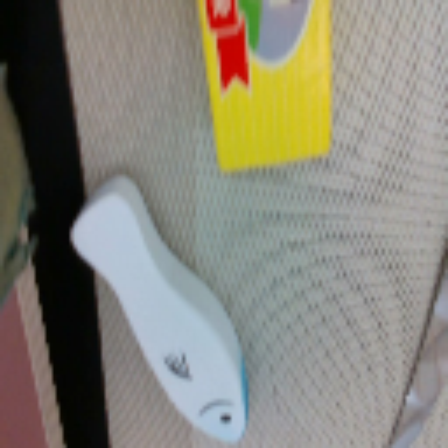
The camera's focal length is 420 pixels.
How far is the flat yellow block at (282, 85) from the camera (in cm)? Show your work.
Real size ≈ 3.4 cm
Endpoints: (211, 85), (330, 85)
Size in the image = 330 - 211 = 119 px
Depth = focal length * real size / size in the image = 420 * 3.4 / 119 = 12.0 cm
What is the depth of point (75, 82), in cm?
14.6
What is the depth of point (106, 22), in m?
0.139
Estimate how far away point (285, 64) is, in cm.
11.9
